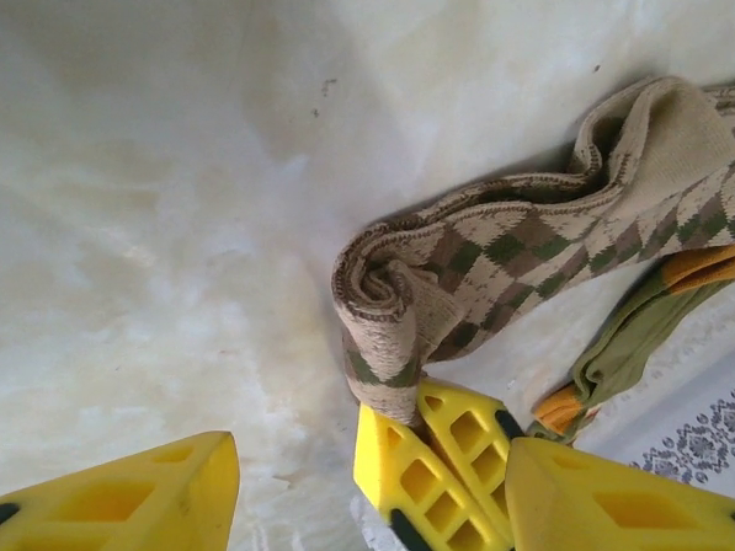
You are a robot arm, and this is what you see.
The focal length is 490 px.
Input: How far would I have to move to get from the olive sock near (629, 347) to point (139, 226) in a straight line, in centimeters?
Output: 31.9 cm.
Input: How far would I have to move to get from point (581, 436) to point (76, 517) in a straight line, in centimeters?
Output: 59.0 cm.
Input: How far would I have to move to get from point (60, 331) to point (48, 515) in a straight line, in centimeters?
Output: 5.4 cm.
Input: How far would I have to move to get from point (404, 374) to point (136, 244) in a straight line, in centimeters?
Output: 7.5 cm.
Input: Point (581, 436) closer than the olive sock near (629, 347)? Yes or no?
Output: No.
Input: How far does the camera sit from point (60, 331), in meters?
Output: 0.105 m.
